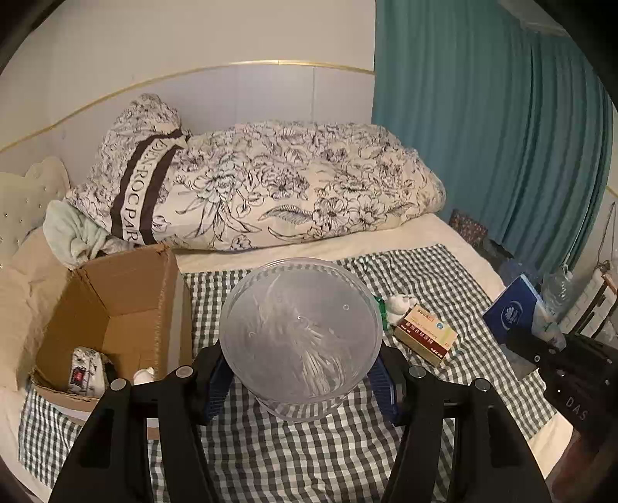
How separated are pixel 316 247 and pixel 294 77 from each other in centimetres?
95.6

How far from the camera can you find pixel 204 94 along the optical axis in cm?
90.8

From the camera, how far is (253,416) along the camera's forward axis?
284 millimetres

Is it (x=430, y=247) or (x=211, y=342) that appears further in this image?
(x=430, y=247)

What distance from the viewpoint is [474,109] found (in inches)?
42.58

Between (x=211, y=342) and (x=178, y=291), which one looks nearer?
(x=178, y=291)

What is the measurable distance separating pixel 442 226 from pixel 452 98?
1.161 m

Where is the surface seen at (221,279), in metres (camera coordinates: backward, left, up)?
(-0.504, 0.171, -0.031)

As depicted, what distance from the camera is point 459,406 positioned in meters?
0.058

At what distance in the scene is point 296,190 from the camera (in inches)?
23.00

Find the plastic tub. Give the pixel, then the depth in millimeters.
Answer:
[301, 329], 84 millimeters

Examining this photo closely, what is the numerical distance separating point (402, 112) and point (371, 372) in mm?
1530

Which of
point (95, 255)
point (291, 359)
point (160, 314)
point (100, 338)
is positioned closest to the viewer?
point (291, 359)

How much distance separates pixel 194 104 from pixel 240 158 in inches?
29.24

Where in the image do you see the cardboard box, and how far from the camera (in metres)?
(116,310), 0.393 metres

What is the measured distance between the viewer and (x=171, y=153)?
1.745 feet

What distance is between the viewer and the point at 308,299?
9.1 cm

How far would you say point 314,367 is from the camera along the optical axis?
0.075 meters

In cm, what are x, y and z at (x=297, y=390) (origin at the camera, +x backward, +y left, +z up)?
(-7.0, 0.1, -4.0)
